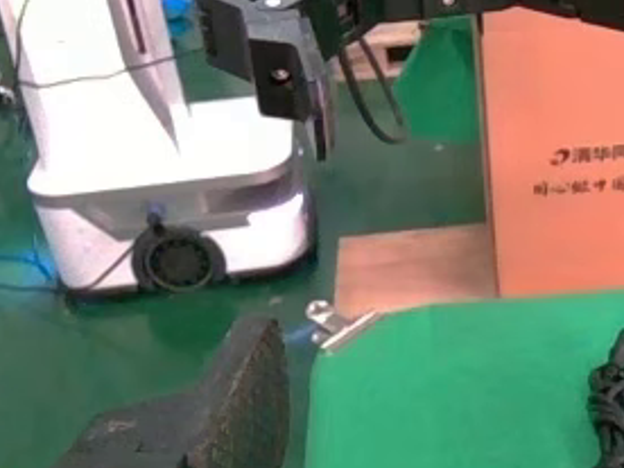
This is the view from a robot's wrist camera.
farther from lens, the spot at pixel (534, 152) or the spot at pixel (172, 328) ... The spot at pixel (172, 328)
more distant: the spot at pixel (455, 419) or the spot at pixel (26, 387) ... The spot at pixel (26, 387)
point-to-point distance the spot at pixel (26, 387)–the spot at pixel (534, 152) ... 1.09 m
the spot at pixel (7, 351) distance to camera ... 2.17 m
Euclidean distance the spot at pixel (82, 46) to the spot at pixel (455, 419) ... 1.39 m
